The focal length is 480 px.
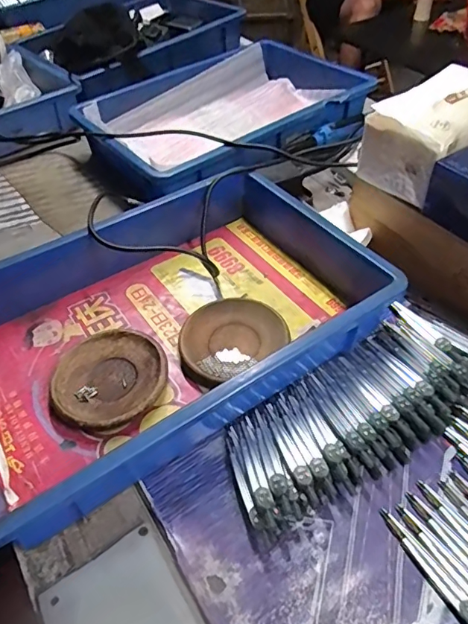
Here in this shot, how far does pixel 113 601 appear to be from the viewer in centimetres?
35.2

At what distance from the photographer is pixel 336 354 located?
0.50m

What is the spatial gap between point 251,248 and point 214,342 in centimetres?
16.7

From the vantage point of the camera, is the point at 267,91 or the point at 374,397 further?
the point at 267,91

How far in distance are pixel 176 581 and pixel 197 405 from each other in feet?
0.43

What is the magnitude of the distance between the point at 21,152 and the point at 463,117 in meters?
0.67

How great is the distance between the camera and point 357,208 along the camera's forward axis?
1.904 ft

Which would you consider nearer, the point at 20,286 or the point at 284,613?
the point at 284,613

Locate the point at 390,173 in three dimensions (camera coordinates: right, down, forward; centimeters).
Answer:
(16.9, -15.0, 51.5)

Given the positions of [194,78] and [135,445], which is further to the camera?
[194,78]

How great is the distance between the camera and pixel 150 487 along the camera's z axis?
1.370 ft

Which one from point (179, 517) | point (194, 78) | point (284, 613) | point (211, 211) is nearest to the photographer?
point (284, 613)

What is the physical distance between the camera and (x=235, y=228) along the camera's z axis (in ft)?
2.15

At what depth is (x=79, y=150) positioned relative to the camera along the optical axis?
0.83 meters

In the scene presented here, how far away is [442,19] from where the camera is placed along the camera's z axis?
138.7cm

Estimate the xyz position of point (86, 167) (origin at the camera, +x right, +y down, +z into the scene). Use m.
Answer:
(-0.239, -0.235, 0.776)

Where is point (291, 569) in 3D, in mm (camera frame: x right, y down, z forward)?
(45, 201, 373)

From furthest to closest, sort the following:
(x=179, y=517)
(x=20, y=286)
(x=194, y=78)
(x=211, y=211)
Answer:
1. (x=194, y=78)
2. (x=211, y=211)
3. (x=20, y=286)
4. (x=179, y=517)

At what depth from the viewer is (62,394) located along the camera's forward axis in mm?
467

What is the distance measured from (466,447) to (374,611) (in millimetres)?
167

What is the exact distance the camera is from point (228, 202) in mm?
636

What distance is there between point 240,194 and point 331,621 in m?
0.48

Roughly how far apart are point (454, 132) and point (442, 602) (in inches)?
16.10
